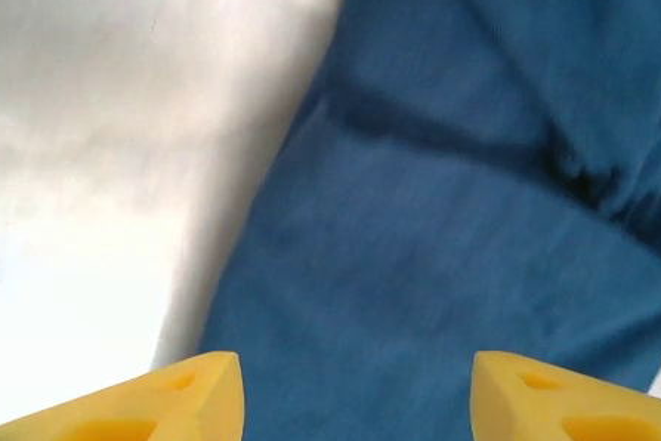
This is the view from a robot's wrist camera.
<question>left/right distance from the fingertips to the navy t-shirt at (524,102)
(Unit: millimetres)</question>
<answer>right 53</answer>
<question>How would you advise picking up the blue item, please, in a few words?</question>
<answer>Pinch a raised fold and lift gently.</answer>
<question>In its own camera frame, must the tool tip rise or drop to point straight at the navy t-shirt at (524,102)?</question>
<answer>up</answer>
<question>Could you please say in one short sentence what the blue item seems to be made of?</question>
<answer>It seems to be made of soft fabric.</answer>
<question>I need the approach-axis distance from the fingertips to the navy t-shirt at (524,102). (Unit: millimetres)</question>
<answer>102</answer>
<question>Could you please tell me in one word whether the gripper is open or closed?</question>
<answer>Open</answer>
